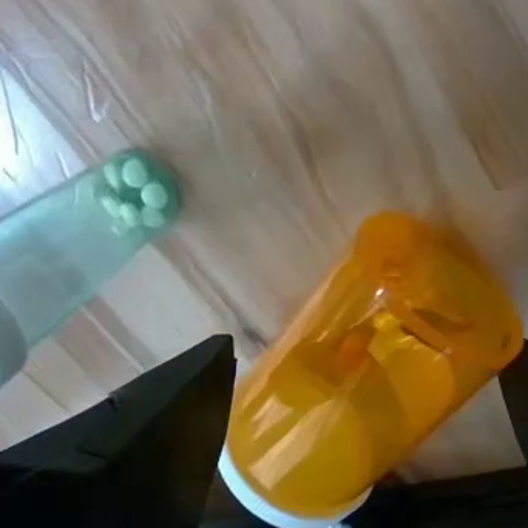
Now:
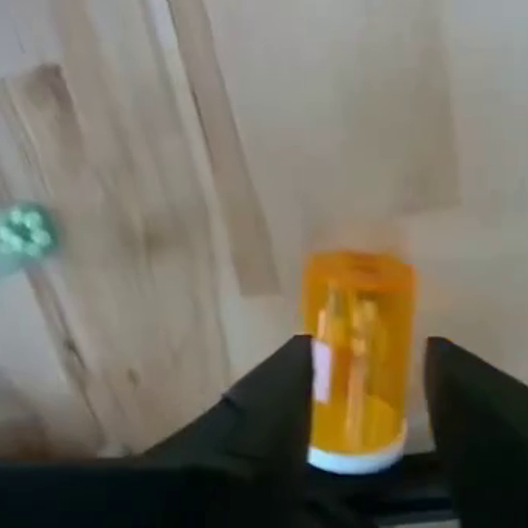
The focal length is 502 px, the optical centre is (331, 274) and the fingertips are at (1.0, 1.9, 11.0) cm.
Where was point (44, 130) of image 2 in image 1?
[86, 19]
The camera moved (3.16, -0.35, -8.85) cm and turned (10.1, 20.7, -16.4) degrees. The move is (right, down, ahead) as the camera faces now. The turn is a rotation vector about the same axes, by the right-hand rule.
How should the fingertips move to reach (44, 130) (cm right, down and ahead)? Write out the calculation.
In image 1: (86, 19)
Lens distortion: small
With the camera's turn undone = (86, 19) rotated by (-10.1, -20.7, 16.4) degrees = (-62, -19)
Parallax in y = -19 - 130 = -149 px
Pixels from centre = -19 - 274 = -293 px
Depth = (focal length * move down - pixels from centre * move ahead) / parallax = (502 * (-0.35) - (-293) * (-8.85)) / (-149) = (-175.7 - 2593.05) / (-149) = -2768.75 / (-149) = 18.6 cm
Right of the camera ~ -10.8 cm
Down from the camera ~ -5.4 cm
From the fingertips = (right, down, depth) - fingertips = (-10.8, -5.4, 18.6) - (1.0, 1.9, 11.0) = (-11.8, -7.3, 7.6) cm
Between the fingers? no
